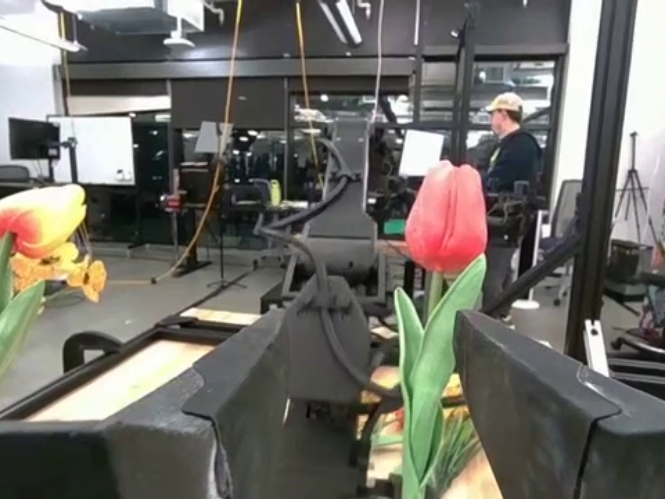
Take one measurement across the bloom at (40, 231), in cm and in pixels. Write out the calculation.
Physical span ≈ 3.4 cm
Edge pixels: (34, 190), (44, 256)
Span in pixels = √((44 − 34)² + (256 − 190)²) = 67 px
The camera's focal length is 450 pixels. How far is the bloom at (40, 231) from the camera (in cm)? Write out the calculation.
Distance from the camera = focal length × physical span ÷ span in pixels = 450 × 3.4 ÷ 67 = 22.8 cm
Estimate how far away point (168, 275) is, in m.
4.542
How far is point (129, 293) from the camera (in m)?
4.007
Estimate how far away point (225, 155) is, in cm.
449.1
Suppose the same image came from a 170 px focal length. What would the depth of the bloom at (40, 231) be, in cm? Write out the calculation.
Distance from the camera = focal length × physical span ÷ span in pixels = 170 × 3.4 ÷ 67 = 8.6 cm
